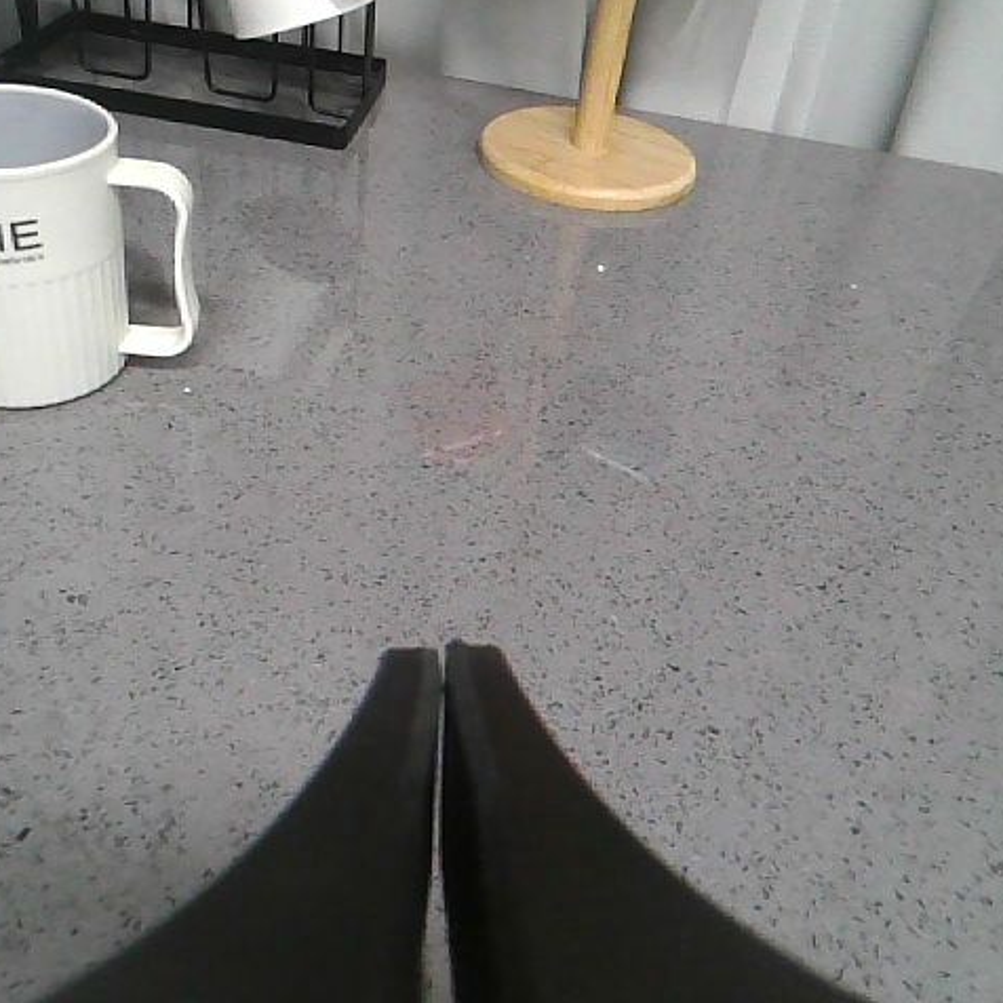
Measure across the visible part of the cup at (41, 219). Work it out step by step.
Actual span ≈ 12.3 cm
Opposite edges: (3, 84), (90, 390)
Apparent span = √((90 - 3)² + (390 - 84)²) = 318 px
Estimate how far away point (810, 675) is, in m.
0.33
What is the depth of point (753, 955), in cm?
6.1
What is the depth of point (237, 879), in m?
0.07
